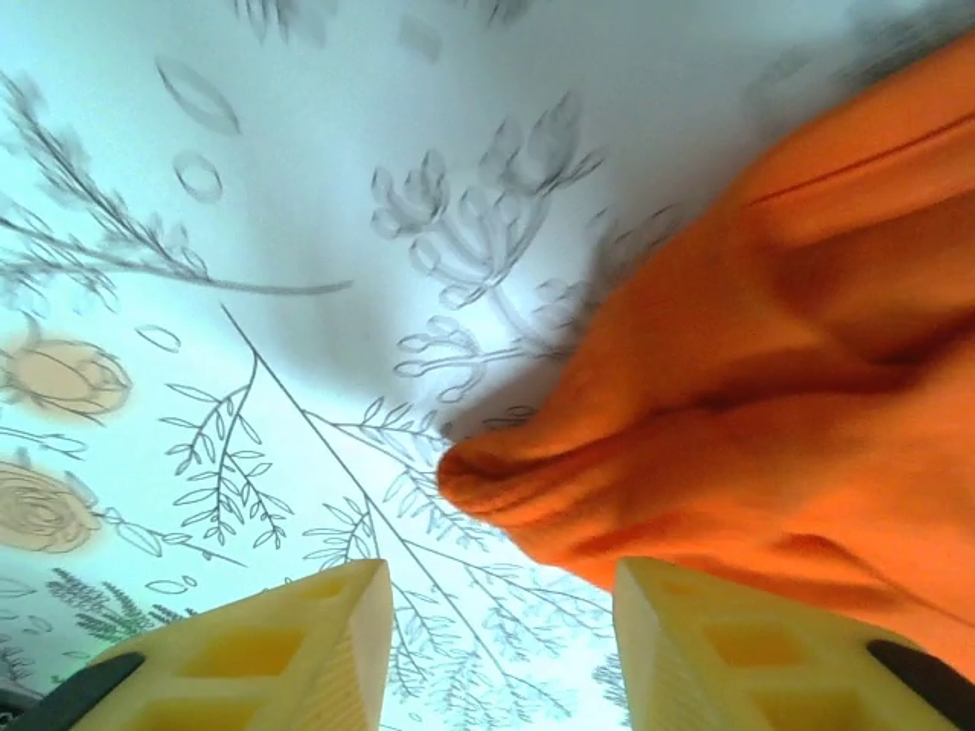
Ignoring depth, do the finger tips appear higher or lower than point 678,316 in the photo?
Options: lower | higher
lower
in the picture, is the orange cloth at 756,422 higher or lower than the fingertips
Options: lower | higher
higher
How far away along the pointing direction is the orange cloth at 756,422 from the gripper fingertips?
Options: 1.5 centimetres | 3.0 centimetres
1.5 centimetres
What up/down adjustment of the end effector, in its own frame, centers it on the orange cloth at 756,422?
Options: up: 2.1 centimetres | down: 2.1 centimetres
up: 2.1 centimetres
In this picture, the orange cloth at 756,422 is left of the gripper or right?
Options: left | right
right
